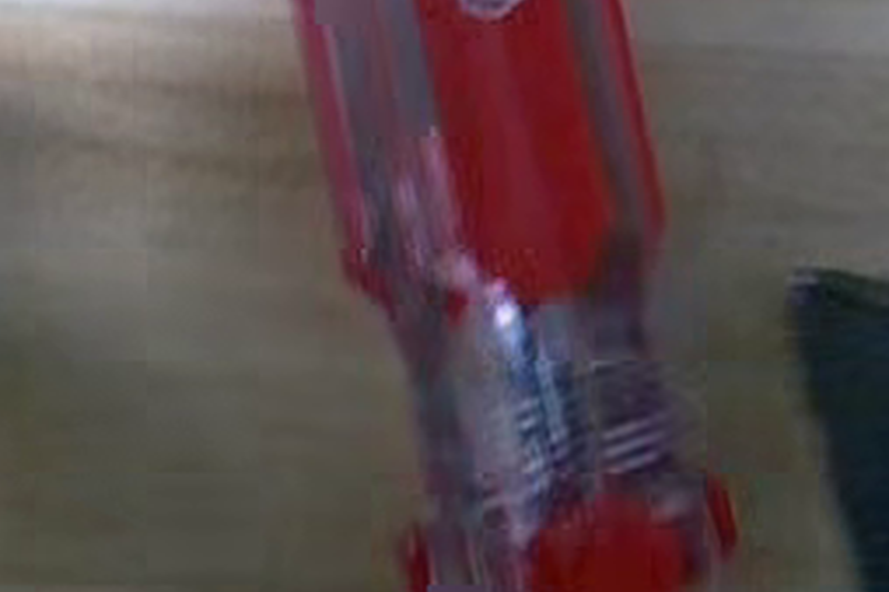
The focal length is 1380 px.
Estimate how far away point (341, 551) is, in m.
0.105
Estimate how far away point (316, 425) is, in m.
0.106
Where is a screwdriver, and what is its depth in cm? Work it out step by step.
Location: (488, 159)
Edge pixels: (344, 250), (655, 182)
Size in the image = √((655 - 344)² + (250 - 182)²) = 318 px
Real size ≈ 2.2 cm
Depth = focal length × real size / size in the image = 1380 × 2.2 / 318 = 9.5 cm
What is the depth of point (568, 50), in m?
0.094
